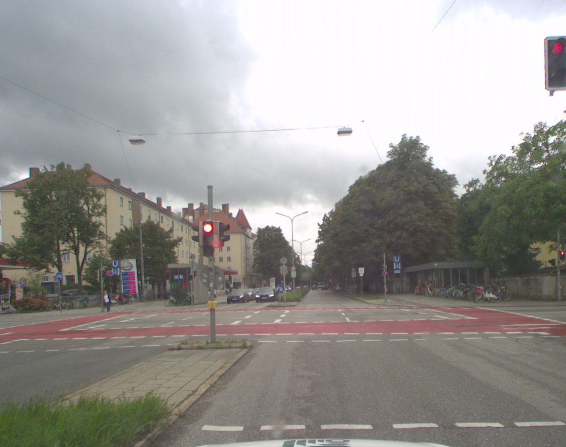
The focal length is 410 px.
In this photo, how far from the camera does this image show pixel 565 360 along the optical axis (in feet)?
23.8

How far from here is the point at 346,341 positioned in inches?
411

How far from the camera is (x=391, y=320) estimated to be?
53.1ft

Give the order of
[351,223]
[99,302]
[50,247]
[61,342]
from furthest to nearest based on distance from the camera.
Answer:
[351,223]
[50,247]
[99,302]
[61,342]

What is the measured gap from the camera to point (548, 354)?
7839mm

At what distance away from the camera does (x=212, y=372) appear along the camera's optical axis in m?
6.78

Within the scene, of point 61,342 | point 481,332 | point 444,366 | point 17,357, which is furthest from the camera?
point 61,342

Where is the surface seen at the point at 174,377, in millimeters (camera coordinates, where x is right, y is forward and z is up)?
(-1735, 6494, -2464)

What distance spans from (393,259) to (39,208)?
35884 millimetres

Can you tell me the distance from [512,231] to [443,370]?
27.0 m

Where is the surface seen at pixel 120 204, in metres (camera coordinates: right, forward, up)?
(-24.27, 65.09, 2.54)

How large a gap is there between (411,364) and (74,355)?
807cm

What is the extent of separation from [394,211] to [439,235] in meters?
6.65

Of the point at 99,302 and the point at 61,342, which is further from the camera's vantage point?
the point at 99,302

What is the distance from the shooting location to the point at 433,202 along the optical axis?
160 ft

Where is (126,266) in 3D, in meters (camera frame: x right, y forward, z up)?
(-15.77, 42.86, -4.52)

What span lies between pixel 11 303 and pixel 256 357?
32303 millimetres

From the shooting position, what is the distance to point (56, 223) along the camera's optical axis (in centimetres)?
3975

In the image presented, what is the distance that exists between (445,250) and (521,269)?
1636 cm

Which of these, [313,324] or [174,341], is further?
[313,324]

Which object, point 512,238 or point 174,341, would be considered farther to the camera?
point 512,238

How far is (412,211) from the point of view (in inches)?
1842

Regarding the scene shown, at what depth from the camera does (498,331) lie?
11591mm
